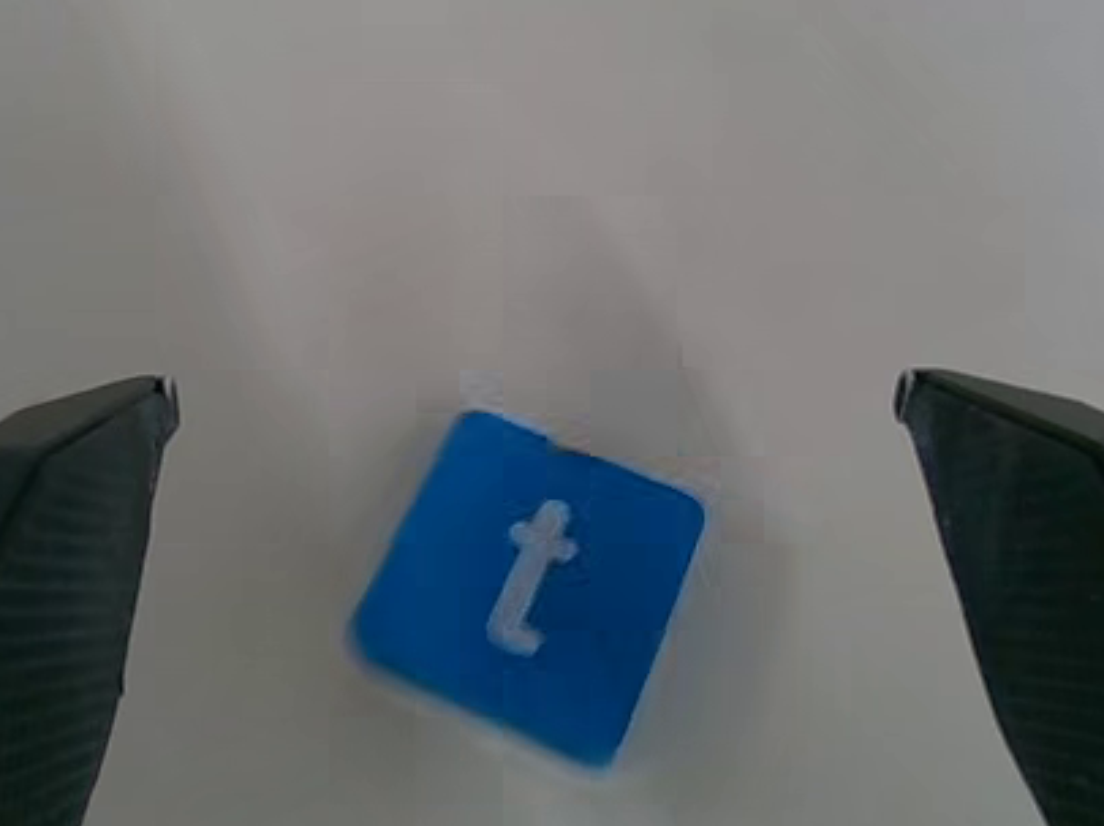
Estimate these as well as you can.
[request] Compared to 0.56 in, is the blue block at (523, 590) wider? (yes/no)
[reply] Yes.
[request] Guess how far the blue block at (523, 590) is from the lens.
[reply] About 12.4 cm.
